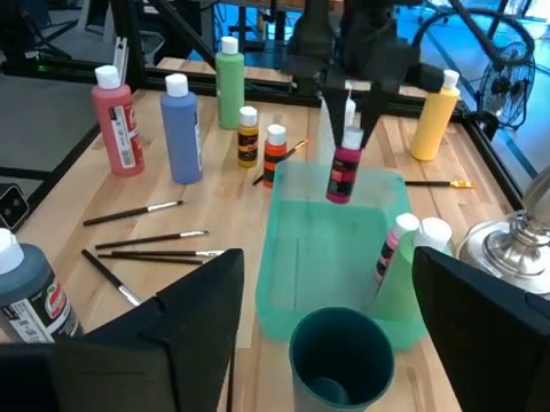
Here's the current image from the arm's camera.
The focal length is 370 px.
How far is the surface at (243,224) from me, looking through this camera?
20.9 inches, roughly.
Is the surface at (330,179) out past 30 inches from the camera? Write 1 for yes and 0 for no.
0
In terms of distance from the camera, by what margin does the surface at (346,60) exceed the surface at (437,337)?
12.0 inches, approximately.
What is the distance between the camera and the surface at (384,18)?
Its depth is about 14.4 inches.
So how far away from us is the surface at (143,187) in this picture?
22.8 inches, roughly.
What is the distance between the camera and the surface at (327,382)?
Estimated at 14.3 inches.
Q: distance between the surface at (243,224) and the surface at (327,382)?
Around 9.6 inches.
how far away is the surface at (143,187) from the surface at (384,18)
Straight line: 16.1 inches.
